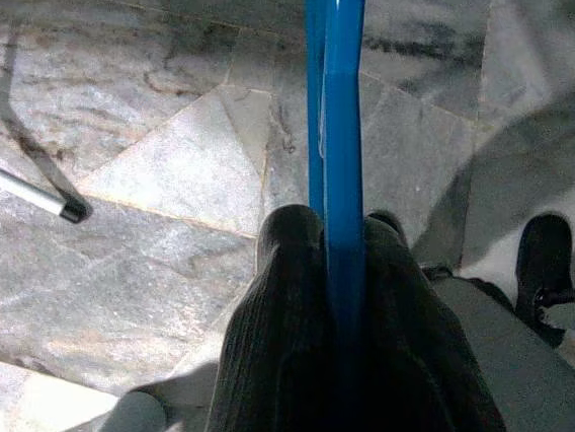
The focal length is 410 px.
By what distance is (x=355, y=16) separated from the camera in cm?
7.1

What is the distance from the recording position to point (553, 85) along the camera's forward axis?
0.581 m

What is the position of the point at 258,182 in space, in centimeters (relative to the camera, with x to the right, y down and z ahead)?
(-4.3, -5.1, 62.8)

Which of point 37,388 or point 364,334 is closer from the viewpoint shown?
point 364,334

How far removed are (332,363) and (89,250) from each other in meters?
0.685

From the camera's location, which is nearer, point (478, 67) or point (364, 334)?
point (364, 334)

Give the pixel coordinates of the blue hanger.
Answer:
[336, 116]

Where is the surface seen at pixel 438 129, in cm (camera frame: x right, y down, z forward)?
(22.5, -12.8, 59.8)

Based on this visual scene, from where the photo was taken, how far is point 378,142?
1.991 ft

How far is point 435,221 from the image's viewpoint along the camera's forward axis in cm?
60.7

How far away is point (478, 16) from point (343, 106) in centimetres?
64.1

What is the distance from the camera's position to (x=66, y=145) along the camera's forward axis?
661mm

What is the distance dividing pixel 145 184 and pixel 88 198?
0.316 ft

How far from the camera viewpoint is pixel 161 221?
0.649 meters

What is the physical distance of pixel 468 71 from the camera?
1.936 ft

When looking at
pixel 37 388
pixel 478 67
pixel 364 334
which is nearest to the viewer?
pixel 364 334

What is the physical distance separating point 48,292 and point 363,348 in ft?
2.431

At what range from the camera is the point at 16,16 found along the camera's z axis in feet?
2.163
